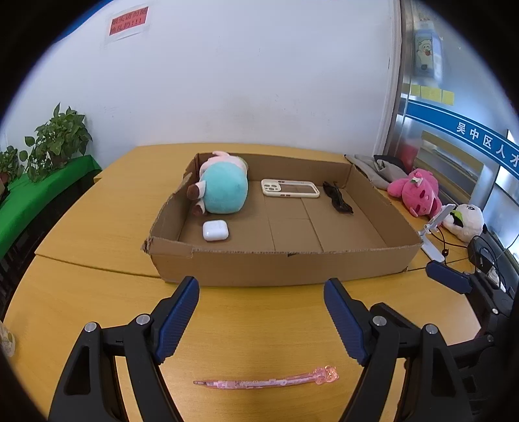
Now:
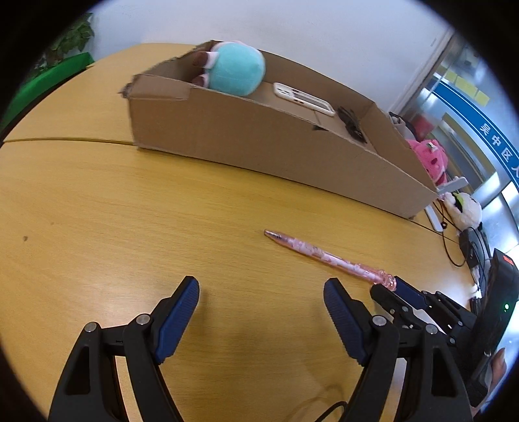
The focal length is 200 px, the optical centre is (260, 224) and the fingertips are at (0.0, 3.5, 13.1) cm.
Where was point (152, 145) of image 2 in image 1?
[175, 280]
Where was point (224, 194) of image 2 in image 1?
[232, 311]
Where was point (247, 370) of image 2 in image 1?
[269, 421]
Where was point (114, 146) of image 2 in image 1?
[145, 279]
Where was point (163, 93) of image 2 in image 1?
[174, 253]
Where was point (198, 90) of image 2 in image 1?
[198, 252]
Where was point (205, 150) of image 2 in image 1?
[214, 281]
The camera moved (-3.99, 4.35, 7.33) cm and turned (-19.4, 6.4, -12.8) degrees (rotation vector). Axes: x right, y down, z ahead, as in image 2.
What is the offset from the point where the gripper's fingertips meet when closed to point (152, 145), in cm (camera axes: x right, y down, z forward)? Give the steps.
Match in image 1: (175, 280)
Lens distortion: too large to triangulate
Depth by eye: about 17.1 cm
Right of the camera: about -11.1 cm
Down from the camera: about -8.1 cm
Offset = (right, down, depth) - fingertips = (-11.1, -8.1, 17.1) - (0.0, 3.5, 13.1) = (-11.1, -11.6, 4.0) cm
If I closed now, would that point be between the fingertips? no
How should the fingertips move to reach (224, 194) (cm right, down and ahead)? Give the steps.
Match in image 1: (232, 311)
Lens distortion: too large to triangulate
Depth by eye: about 18.5 cm
Right of the camera = (x - centre x) * depth / focal length = (224 - 260) * 18.5 / 200 = -3.3 cm
Down from the camera = (y - centre y) * depth / focal length = (194 - 224) * 18.5 / 200 = -2.8 cm
Offset = (right, down, depth) - fingertips = (-3.3, -2.8, 18.5) - (0.0, 3.5, 13.1) = (-3.3, -6.3, 5.4) cm
If I closed now, would that point be between the fingertips? no
